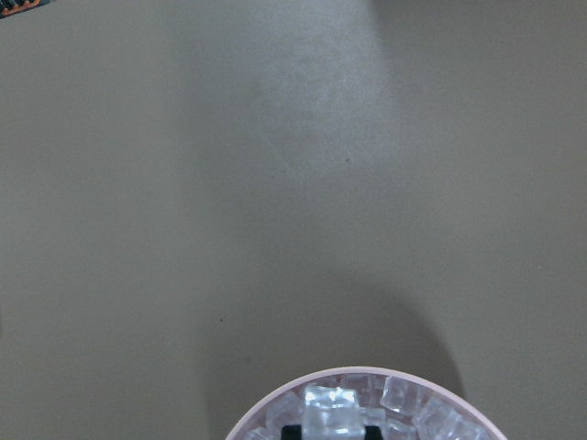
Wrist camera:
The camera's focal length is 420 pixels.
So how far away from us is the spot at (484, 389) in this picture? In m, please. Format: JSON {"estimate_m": 0.326}
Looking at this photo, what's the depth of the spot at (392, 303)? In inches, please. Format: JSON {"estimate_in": 13.6}
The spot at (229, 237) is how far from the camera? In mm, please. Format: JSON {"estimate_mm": 371}
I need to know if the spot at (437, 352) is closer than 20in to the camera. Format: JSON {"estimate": true}
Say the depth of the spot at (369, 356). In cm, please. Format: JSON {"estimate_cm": 34.2}
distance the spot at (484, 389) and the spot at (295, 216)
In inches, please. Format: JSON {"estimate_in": 7.9}
